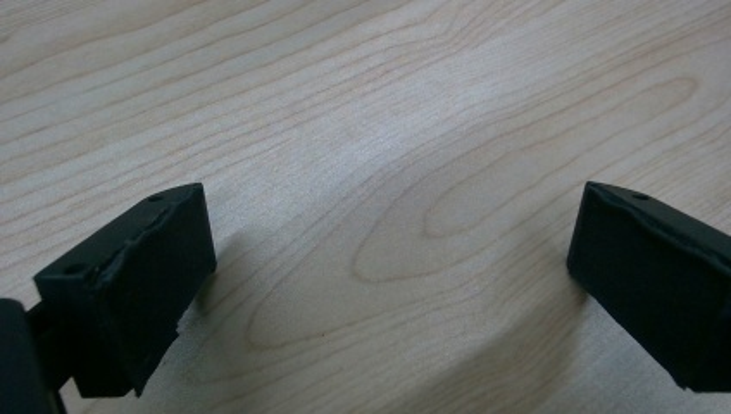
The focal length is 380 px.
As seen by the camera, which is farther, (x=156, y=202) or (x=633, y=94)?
(x=633, y=94)

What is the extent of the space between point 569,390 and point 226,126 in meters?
0.11

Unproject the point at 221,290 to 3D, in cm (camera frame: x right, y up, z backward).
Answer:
(-3.6, -2.1, -9.2)

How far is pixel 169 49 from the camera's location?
0.12 meters

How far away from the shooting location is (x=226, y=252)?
3.77 inches

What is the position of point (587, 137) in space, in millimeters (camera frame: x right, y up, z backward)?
(67, 21, -112)

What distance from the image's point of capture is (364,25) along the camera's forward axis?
127 millimetres

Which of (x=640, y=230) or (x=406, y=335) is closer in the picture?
(x=640, y=230)

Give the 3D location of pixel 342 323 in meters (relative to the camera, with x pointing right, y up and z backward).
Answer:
(-0.006, -0.028, -0.090)

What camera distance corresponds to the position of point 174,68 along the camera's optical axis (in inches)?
4.63

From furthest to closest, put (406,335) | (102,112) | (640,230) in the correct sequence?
1. (102,112)
2. (406,335)
3. (640,230)

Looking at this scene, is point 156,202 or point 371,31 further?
point 371,31

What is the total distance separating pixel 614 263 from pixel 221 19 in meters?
0.13

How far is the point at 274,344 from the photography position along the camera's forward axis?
0.287 feet

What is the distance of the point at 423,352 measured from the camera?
0.09 meters

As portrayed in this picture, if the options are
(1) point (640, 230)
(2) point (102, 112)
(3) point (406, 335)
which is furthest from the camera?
(2) point (102, 112)

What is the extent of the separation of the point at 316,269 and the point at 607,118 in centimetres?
10.0

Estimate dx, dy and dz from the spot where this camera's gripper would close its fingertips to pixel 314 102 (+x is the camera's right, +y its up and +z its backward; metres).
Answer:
(-0.025, 0.034, -0.003)

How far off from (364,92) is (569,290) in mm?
80

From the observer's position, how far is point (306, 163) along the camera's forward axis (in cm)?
10.6

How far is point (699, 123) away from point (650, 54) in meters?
0.03

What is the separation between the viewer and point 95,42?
12.0cm

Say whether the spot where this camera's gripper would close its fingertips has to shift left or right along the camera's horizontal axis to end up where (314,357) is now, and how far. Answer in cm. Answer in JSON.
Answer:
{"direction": "left", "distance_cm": 2.2}

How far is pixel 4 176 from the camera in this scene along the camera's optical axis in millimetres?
102

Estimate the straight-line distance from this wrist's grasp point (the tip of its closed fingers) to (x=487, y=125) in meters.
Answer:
0.04

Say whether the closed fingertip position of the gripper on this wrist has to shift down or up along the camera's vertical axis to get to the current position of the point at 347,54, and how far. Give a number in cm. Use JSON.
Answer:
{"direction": "up", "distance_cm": 5.2}

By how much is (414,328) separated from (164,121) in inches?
3.62
